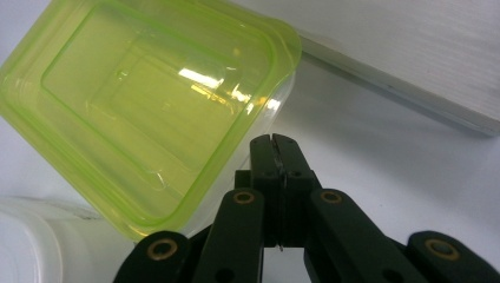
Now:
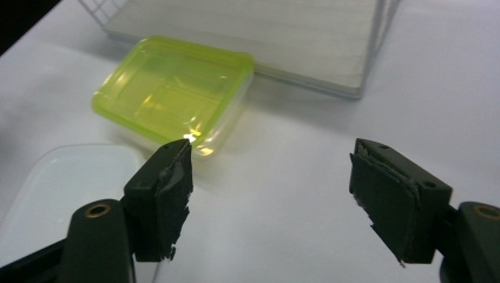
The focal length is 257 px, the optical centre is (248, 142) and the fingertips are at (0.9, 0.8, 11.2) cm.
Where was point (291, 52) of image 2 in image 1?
[369, 15]
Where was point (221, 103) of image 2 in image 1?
[227, 134]
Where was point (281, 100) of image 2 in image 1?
[334, 111]
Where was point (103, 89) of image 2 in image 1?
[16, 66]
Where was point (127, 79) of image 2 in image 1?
[63, 39]
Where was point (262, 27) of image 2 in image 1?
out of view
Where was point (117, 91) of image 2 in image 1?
[42, 66]
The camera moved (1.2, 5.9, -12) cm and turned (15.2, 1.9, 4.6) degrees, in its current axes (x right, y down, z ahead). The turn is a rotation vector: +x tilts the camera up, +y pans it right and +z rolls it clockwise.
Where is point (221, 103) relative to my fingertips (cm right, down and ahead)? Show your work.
In image 1: (227, 134)
Lens distortion: small
With the camera's turn undone = (227, 134) rotated by (-15.2, -1.9, -4.6) degrees = (220, 205)
Parallax in y = 205 − 103 = 102 px
Pixels from centre = 205 − 142 = 63 px
Depth = (focal length × move down − pixels from centre × move ahead) / parallax = (257 × 5.9 − 63 × (-12)) / 102 = (1516.3 − (-756)) / 102 = 2272.3 / 102 = 22.3 cm
Right of the camera = (x − centre x) × depth / focal length = (221 − 248) × 22.3 / 257 = -2.3 cm
Down from the camera = (y − centre y) × depth / focal length = (103 − 142) × 22.3 / 257 = -3.4 cm
From the fingertips = (right, down, depth) − fingertips = (-2.3, -3.4, 22.3) − (0.9, 0.8, 11.2) = (-3.2, -4.2, 11.1) cm
If I closed now, would that point be between the fingertips? no
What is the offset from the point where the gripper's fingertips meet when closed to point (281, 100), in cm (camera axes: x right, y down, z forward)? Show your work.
In image 1: (334, 111)
Lens distortion: small
With the camera's turn undone = (334, 111) rotated by (-15.2, -1.9, -4.6) degrees = (325, 173)
Parallax in y = 173 − 100 = 73 px
Pixels from centre = 173 − 142 = 31 px
Depth = (focal length × move down − pixels from centre × move ahead) / parallax = (257 × 5.9 − 31 × (-12)) / 73 = (1516.3 − (-372)) / 73 = 1888.3 / 73 = 25.9 cm
Right of the camera = (x − centre x) × depth / focal length = (281 − 248) × 25.9 / 257 = 3.3 cm
Down from the camera = (y − centre y) × depth / focal length = (100 − 142) × 25.9 / 257 = -4.2 cm
From the fingertips = (right, down, depth) − fingertips = (3.3, -4.2, 25.9) − (0.9, 0.8, 11.2) = (2.4, -5.0, 14.7) cm
If I closed now, would that point be between the fingertips? no
